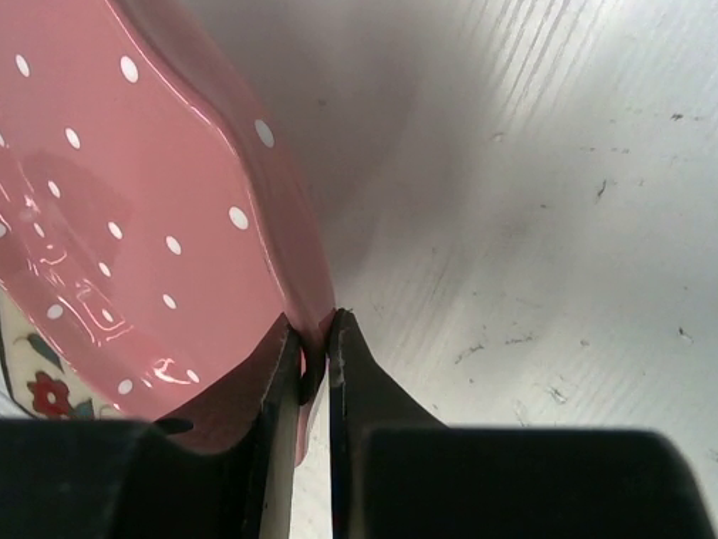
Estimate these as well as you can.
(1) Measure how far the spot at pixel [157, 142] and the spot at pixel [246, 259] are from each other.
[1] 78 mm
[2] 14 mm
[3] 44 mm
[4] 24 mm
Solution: 3
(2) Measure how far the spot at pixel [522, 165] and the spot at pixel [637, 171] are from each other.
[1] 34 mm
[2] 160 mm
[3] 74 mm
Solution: 1
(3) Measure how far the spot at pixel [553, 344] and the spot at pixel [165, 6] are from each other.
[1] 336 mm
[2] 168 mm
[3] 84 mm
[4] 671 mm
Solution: 2
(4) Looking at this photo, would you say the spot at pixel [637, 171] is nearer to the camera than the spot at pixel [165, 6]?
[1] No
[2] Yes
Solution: 1
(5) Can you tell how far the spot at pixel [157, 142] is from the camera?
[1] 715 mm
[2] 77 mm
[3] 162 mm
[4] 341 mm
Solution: 3
